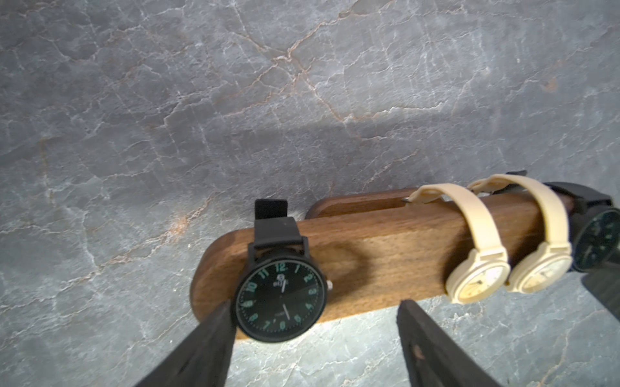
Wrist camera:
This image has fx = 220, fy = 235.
<question>As seen by the hand camera, should the hand move up or down to line up on the watch near x=281, y=293?</question>
<answer>up</answer>
<question>Before grasping the watch near x=281, y=293, should you move the gripper right? Yes or no?</question>
<answer>no</answer>
